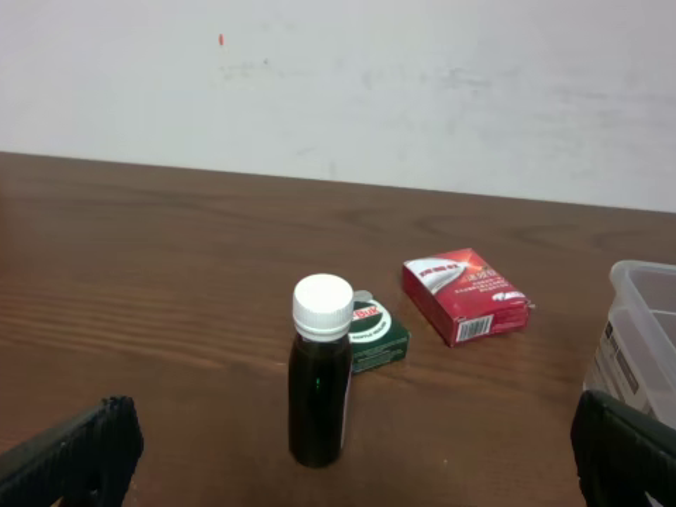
How far to the side of the end effector does the small dark bottle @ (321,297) lie? [cm] Tell me briefly.

It's 1.0 cm to the left.

How much lateral travel brings the tool tip in line with the green packet? [cm] Tell me briefly.

Close to 2.4 cm to the right.

Robot, how far are your fingertips from the red box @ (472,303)? [cm] Tell me briefly.

Something like 27.5 cm.

What is the forward (approach-axis) distance from the jaw tips to the green packet? [cm] Tell me briefly.

I'd say 19.6 cm.

How far does the hand have to reach forward to get level with the small dark bottle? [cm] Tell me briefly.

Still 11.3 cm.

